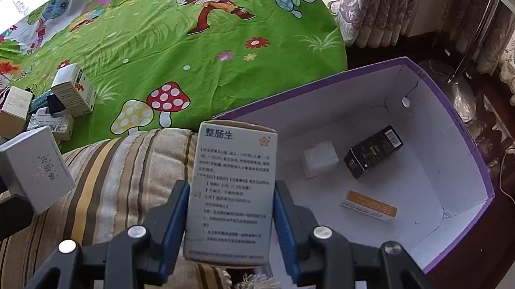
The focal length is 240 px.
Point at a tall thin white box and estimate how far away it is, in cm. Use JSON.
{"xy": [231, 189], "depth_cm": 10.8}
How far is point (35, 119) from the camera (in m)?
0.277
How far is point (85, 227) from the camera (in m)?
0.129
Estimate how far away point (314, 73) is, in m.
0.296
